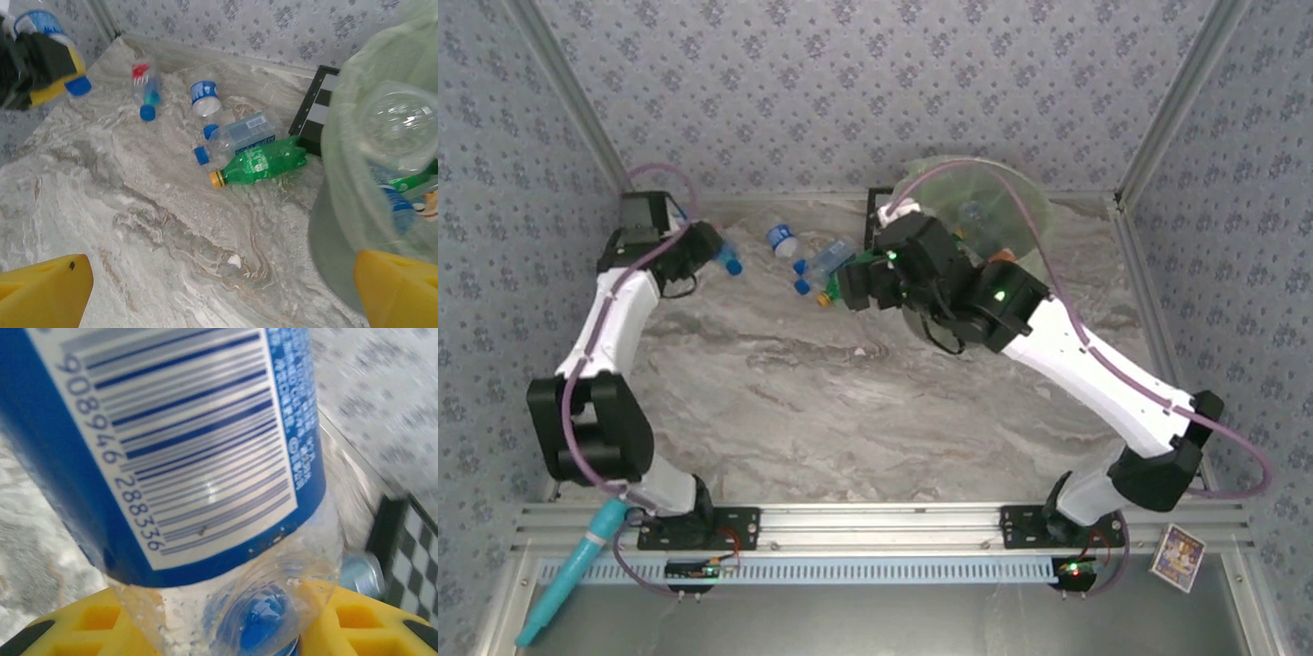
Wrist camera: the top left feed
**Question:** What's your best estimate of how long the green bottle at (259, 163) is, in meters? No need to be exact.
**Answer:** 0.16

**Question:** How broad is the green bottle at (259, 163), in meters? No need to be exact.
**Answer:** 0.05

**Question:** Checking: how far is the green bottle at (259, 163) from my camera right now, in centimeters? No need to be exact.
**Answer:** 42

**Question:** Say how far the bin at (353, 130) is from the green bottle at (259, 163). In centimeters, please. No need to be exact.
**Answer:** 25

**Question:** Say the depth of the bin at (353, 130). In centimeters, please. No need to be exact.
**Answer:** 17

